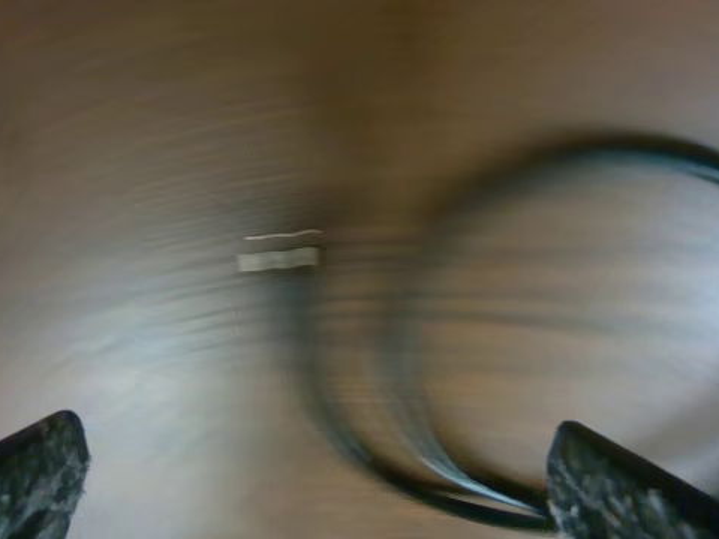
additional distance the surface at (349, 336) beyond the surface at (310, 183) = 0.021 metres
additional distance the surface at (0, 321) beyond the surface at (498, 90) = 0.056 metres
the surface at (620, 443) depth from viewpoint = 0.151 metres
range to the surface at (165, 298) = 0.150 metres
